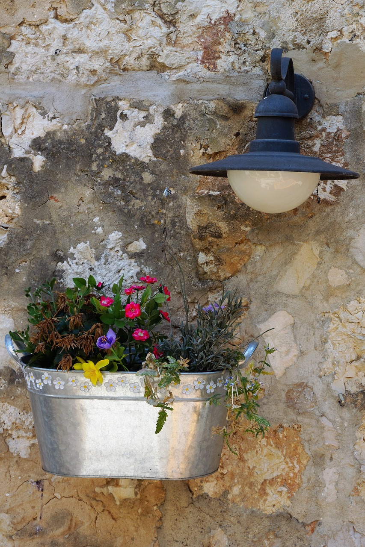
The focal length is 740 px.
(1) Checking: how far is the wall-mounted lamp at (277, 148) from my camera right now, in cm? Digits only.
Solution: 114.6
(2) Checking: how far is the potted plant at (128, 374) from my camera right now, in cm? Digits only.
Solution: 113.2
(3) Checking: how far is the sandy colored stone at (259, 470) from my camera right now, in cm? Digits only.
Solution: 129.6
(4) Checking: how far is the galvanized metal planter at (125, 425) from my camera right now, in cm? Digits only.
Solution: 114.5
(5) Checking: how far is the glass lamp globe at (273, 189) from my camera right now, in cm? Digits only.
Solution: 114.5
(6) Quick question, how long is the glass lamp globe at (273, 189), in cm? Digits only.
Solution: 12.9
